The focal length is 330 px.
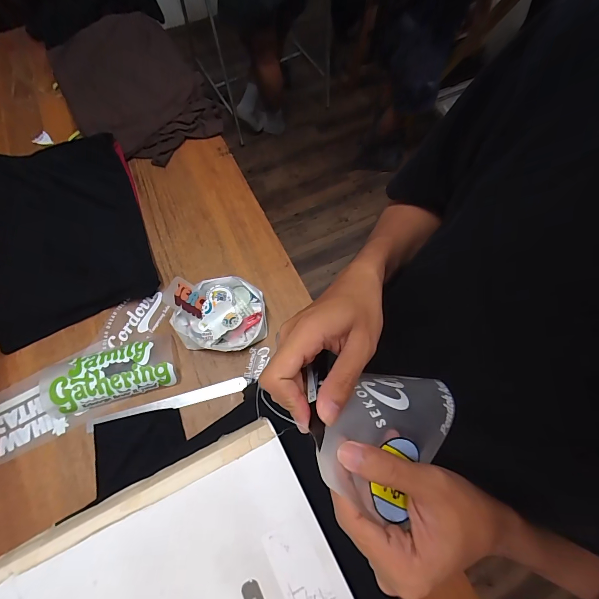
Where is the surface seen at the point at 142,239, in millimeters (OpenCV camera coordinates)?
(-393, -149, 793)

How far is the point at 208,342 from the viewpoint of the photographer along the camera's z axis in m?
0.71

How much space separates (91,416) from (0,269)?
16.45 inches

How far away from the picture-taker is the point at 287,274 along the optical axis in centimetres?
79.2

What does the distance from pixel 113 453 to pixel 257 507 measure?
0.34m

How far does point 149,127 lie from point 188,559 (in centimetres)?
96.9

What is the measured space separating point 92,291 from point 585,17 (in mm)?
846

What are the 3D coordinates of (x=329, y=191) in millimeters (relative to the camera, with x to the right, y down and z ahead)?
(163, -609, 1856)

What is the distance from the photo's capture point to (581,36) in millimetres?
236

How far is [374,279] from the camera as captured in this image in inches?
10.67

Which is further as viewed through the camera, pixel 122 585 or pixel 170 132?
pixel 170 132

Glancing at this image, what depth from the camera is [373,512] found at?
208 millimetres

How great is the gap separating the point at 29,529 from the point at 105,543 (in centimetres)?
27.8

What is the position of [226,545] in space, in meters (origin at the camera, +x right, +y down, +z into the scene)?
(-0.105, 0.345, 0.453)

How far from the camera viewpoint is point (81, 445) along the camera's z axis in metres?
0.64

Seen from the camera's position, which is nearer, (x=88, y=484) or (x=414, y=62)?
(x=88, y=484)

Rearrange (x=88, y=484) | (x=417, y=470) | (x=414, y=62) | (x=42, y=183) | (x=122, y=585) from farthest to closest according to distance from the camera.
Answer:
(x=414, y=62) > (x=42, y=183) > (x=88, y=484) > (x=122, y=585) > (x=417, y=470)

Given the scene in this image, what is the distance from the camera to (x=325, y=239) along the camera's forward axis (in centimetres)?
173.7

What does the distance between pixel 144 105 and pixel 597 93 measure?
1.02 metres

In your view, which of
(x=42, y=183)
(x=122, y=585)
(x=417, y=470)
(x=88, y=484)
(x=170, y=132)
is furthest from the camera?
(x=170, y=132)

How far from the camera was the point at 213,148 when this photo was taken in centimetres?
89.9

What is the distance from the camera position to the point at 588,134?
0.30 meters

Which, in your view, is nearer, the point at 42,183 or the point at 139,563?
the point at 139,563
